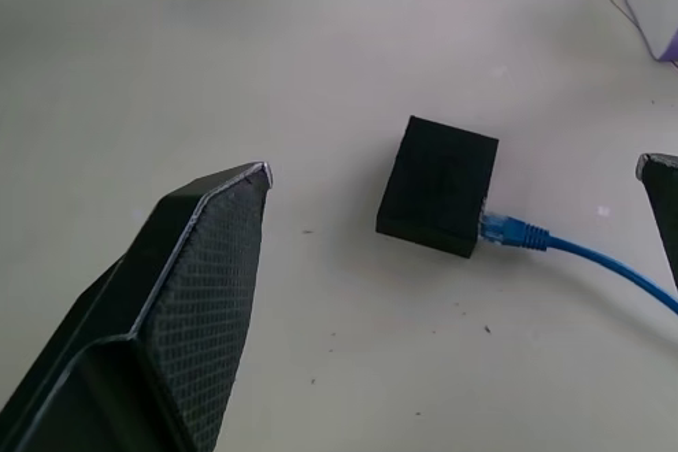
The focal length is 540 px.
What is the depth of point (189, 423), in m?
0.064
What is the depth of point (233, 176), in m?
0.085
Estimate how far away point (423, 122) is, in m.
0.250
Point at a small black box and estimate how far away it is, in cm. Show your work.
Position in the image: (440, 176)
Opposite edges: (392, 173), (484, 199)
Apparent span = sqrt((484 - 392)^2 + (199 - 173)^2) = 96 px
Actual span ≈ 4.1 cm
Depth = focal length * actual span / apparent span = 540 * 4.1 / 96 = 23.1 cm
